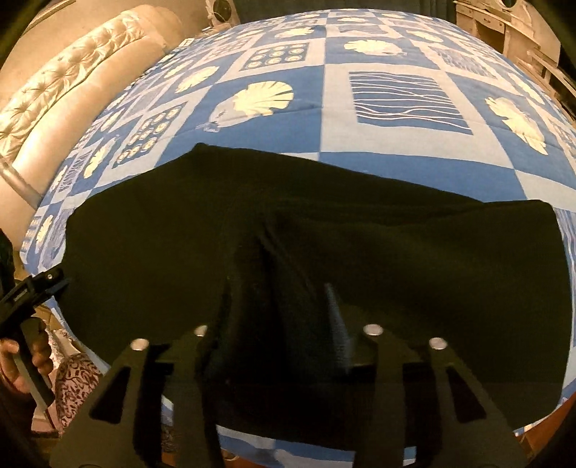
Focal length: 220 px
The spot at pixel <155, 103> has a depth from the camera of 447 millimeters.
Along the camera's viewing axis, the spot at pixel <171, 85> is 490 millimeters out.
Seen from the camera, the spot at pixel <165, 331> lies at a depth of 133 millimeters.
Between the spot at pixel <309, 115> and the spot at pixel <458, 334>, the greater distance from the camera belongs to the spot at pixel <309, 115>.
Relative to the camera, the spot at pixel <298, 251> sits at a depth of 140 millimeters.
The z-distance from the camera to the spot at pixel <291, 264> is 136 millimeters.
